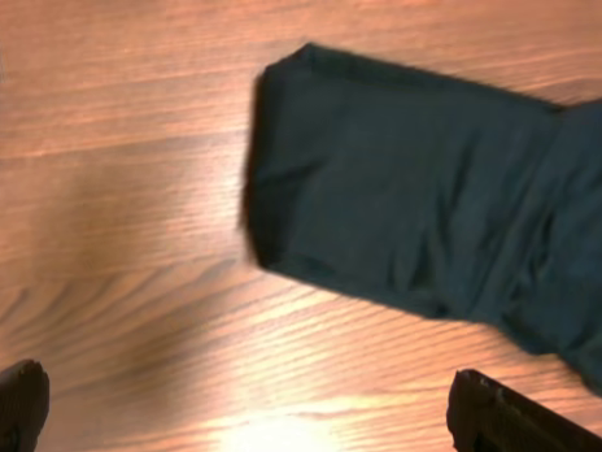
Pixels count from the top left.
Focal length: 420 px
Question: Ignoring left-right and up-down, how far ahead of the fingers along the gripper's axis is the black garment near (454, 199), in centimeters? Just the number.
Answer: 22.9

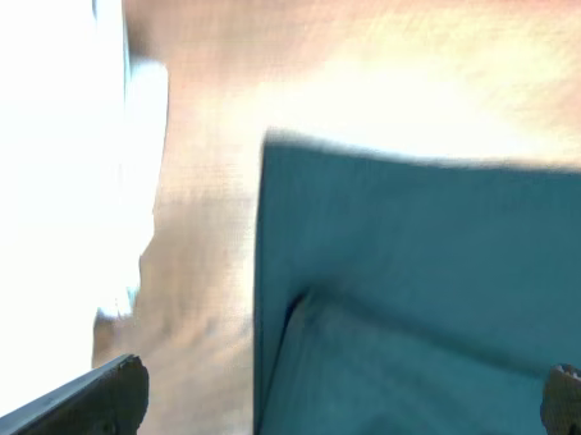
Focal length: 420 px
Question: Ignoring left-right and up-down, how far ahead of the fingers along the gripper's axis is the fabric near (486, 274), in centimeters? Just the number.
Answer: 20.7

